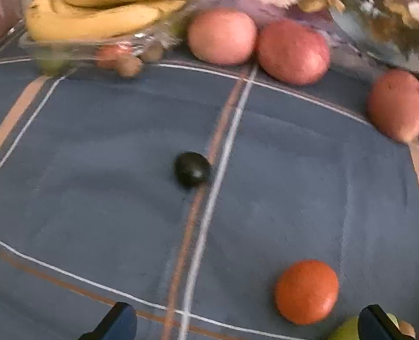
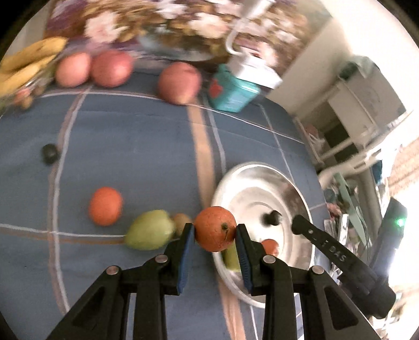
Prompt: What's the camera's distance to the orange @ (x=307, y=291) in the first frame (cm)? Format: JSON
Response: {"answer_cm": 12.5}

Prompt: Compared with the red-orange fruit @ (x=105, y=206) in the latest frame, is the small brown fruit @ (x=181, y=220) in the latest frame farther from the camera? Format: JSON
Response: {"answer": true}

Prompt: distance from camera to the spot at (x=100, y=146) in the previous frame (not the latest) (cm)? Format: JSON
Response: {"answer_cm": 20.5}

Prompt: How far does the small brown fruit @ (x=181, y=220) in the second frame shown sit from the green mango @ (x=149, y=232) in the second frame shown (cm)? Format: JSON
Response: {"answer_cm": 4.0}

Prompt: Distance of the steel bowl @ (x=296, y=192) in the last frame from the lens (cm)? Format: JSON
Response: {"answer_cm": 29.2}

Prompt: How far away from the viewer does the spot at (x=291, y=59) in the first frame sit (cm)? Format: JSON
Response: {"answer_cm": 24.3}

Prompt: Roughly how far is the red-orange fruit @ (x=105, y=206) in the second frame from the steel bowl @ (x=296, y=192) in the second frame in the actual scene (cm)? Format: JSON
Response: {"answer_cm": 31.5}

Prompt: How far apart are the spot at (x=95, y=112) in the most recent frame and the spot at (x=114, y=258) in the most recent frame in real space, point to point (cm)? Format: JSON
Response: {"answer_cm": 20.2}

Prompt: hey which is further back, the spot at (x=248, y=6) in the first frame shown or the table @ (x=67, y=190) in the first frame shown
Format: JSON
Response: {"answer": "spot at (x=248, y=6) in the first frame shown"}

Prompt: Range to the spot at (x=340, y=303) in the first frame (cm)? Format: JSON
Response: {"answer_cm": 14.8}

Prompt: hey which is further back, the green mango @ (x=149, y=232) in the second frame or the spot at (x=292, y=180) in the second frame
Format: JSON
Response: {"answer": "spot at (x=292, y=180) in the second frame"}

